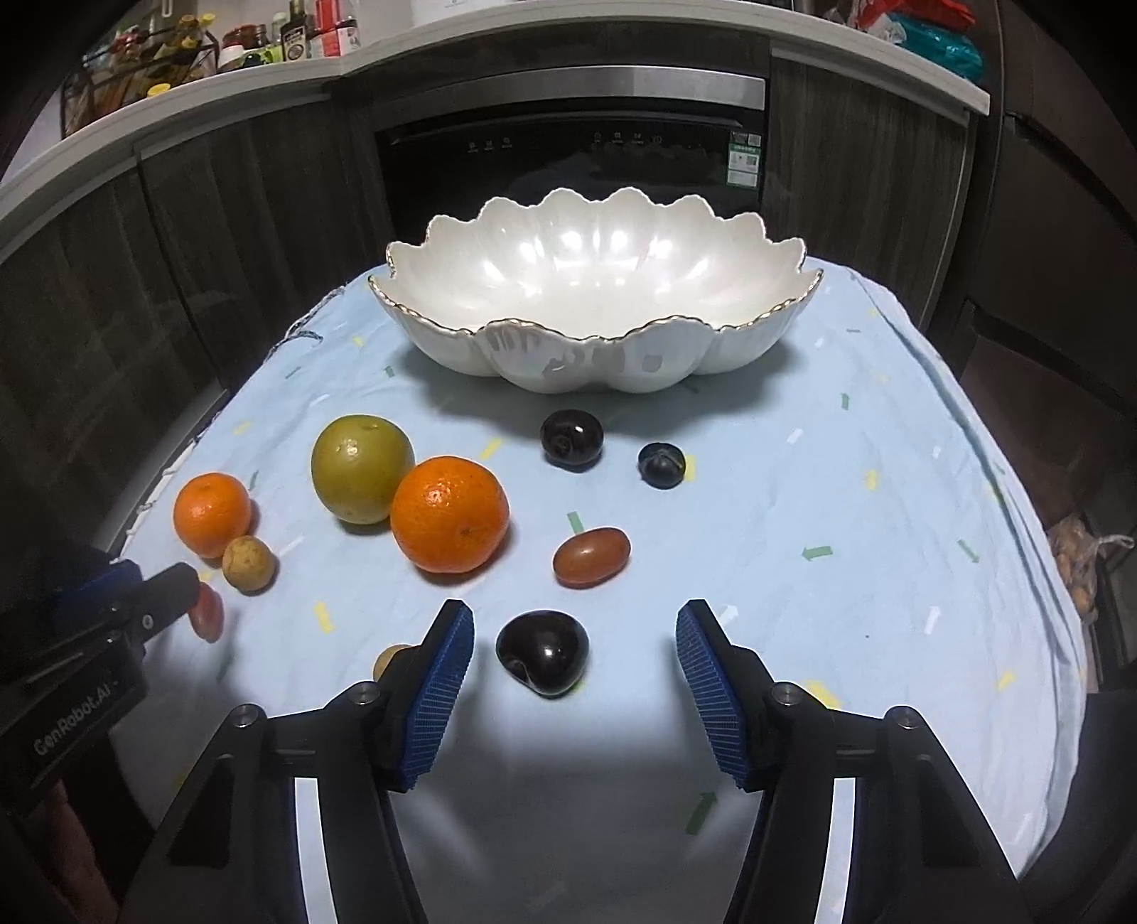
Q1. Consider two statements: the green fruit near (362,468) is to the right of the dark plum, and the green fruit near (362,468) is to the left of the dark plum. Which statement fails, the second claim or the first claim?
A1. the first claim

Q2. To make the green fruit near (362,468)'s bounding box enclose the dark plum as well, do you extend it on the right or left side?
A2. right

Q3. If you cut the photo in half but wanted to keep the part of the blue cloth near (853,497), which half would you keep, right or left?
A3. right

